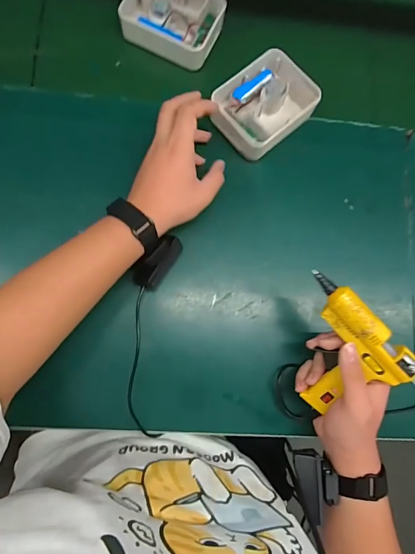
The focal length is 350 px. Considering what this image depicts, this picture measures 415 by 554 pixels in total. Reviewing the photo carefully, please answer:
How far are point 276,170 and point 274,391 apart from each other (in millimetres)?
297

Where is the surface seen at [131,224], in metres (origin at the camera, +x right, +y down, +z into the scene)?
(-0.082, -0.056, 0.379)

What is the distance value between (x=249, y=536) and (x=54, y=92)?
57.8cm

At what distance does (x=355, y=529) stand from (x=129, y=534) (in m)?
0.256

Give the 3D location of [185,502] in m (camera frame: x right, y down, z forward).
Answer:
(-0.022, 0.233, 0.362)

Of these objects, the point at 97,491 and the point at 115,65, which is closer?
the point at 97,491

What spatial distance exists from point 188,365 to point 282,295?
159mm

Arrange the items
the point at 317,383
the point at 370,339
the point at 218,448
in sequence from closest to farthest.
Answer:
the point at 370,339 < the point at 317,383 < the point at 218,448

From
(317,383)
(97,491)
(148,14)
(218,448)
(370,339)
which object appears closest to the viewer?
(97,491)

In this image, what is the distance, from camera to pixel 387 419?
0.476m

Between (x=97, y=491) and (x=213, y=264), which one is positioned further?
(x=213, y=264)

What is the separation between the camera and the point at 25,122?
1.564 feet

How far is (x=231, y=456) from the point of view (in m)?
0.440

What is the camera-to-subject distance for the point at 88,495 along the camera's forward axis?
304mm

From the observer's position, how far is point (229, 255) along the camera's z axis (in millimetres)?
494

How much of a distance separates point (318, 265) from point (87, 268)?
1.003ft

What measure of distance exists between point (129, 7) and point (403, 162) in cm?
44.9

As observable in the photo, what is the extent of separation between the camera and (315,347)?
0.400 m

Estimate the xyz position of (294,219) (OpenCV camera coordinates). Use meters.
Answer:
(0.121, -0.080, 0.488)

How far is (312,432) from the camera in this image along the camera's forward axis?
0.428m

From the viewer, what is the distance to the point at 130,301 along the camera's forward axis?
1.446 feet

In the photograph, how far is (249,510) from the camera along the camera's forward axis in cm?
36.2

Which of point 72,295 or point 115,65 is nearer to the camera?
point 72,295
